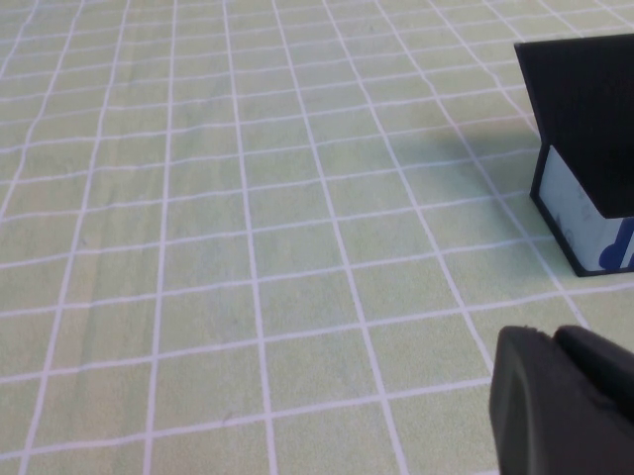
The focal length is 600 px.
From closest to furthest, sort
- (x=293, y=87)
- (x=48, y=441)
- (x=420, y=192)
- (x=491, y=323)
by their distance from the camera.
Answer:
(x=48, y=441) < (x=491, y=323) < (x=420, y=192) < (x=293, y=87)

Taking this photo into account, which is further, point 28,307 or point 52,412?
point 28,307

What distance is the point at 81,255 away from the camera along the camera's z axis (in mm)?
326

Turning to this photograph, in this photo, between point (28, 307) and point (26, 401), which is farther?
point (28, 307)

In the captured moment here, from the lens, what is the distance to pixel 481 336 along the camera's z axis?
0.893 ft

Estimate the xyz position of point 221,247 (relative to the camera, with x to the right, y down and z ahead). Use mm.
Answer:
(-50, 1, 325)

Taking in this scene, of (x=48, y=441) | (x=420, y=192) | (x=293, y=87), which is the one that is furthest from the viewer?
(x=293, y=87)

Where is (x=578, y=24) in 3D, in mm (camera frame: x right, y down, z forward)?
(223, -187, 509)

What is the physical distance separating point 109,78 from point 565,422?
466mm

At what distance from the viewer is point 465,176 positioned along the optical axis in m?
0.36

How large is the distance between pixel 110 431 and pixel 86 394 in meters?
0.02

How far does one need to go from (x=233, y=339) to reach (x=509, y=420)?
19.1cm

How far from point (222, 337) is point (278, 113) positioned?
20.0 centimetres

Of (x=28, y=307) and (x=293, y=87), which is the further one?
(x=293, y=87)

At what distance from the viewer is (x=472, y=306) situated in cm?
28.6

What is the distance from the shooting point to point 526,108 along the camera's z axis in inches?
16.22

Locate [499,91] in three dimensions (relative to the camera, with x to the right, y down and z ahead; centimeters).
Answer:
(13.3, -11.1, 43.1)

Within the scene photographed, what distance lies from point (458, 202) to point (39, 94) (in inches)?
12.88

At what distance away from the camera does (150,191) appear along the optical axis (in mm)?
364

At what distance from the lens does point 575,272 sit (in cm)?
29.6

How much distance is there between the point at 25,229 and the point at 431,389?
24.3cm

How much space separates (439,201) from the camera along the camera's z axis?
0.34 metres

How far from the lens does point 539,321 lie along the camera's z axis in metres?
0.28
